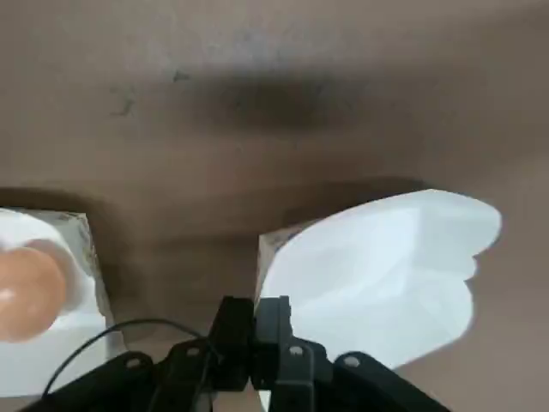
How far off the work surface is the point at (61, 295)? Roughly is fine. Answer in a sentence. Its height is 2 cm.
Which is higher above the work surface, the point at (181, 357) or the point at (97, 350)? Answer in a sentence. It's the point at (181, 357).
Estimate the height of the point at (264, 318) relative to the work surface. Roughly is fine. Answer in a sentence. It's 9 cm up.
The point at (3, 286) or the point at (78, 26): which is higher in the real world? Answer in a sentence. The point at (3, 286) is higher.
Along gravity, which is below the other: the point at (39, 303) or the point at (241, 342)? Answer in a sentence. The point at (39, 303) is lower.
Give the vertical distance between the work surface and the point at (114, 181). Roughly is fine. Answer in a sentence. It's 0 cm up.
